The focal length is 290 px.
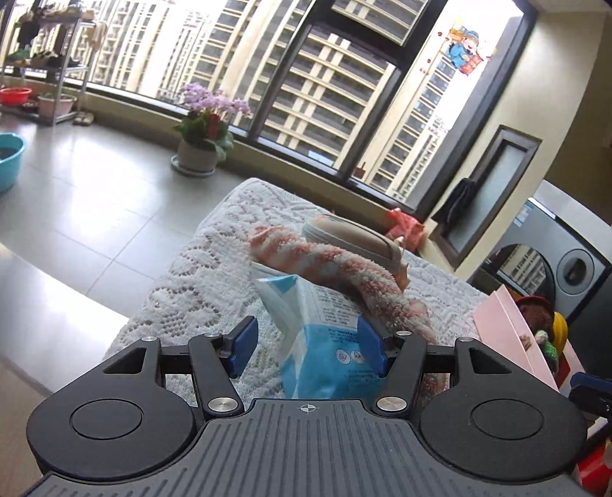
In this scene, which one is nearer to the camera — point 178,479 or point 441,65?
point 178,479

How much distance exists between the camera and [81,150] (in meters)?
1.161

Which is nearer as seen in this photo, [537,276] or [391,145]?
[537,276]

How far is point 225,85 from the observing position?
1608 millimetres

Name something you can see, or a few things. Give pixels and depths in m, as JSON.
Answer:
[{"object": "pink striped cloth", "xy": [344, 268], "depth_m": 0.191}, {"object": "blue tissue pack", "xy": [325, 344], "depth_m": 0.137}, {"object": "white mat", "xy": [191, 268], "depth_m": 0.195}]

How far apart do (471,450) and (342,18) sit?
1949 millimetres

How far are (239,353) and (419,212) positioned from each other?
212.8 cm

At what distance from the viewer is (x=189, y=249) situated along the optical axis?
21.4cm

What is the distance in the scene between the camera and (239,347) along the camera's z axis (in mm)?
102

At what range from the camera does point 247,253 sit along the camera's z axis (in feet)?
0.797

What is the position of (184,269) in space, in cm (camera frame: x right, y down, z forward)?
(-8.8, 1.3, 19.2)

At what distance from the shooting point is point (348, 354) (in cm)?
13.4

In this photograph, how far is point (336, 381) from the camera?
0.119 meters

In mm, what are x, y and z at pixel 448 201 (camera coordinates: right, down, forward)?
(957, -339, 1757)

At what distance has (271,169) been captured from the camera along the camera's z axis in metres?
1.795

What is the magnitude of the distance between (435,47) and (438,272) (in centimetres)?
182.3

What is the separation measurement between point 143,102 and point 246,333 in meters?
2.060

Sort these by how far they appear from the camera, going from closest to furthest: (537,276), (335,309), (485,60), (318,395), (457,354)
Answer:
(457,354)
(318,395)
(335,309)
(537,276)
(485,60)
